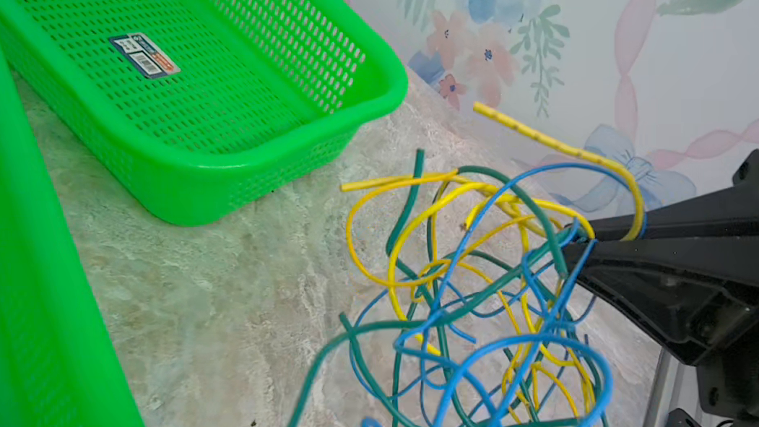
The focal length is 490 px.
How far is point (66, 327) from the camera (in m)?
0.197
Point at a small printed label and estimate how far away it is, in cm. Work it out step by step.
Position in the image: (135, 45)
Edge pixels: (123, 34), (166, 75)
Size in pixels = sqrt((166 - 123)^2 + (75 - 34)^2) = 59 px
True size ≈ 5.5 cm
Distance = focal length * true size / size in pixels = 490 * 5.5 / 59 = 45.7 cm
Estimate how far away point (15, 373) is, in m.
0.253
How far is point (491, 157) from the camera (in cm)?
59.6
